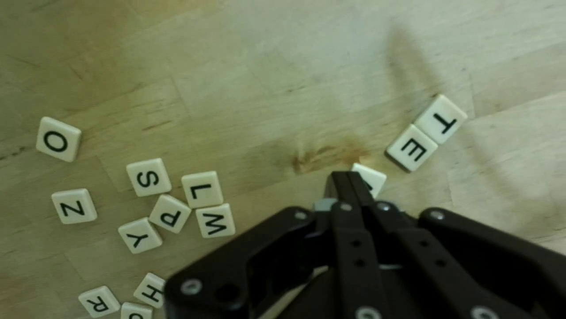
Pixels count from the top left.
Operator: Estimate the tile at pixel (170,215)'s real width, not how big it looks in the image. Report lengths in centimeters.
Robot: about 1.9 centimeters
